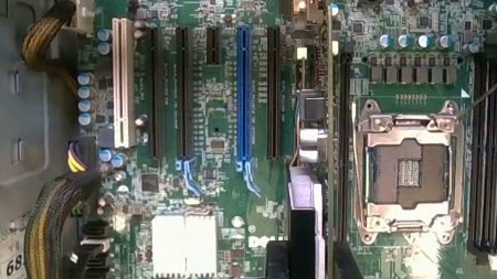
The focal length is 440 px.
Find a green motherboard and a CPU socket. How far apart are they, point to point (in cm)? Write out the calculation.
Green motherboard: at (160, 178), depth ≈ 30.5 cm
CPU socket: at (408, 154), depth ≈ 30.4 cm
Difference across the image ≈ 17.3 cm
Depth difference = 30.5 − 30.4 = 0.1 cm
Straight-line distance = √(difference across the image² + depth difference²) = √(17.3² + 0.1²) = 17.3 cm
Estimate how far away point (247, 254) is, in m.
0.311
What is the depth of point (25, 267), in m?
0.230
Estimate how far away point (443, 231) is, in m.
0.309
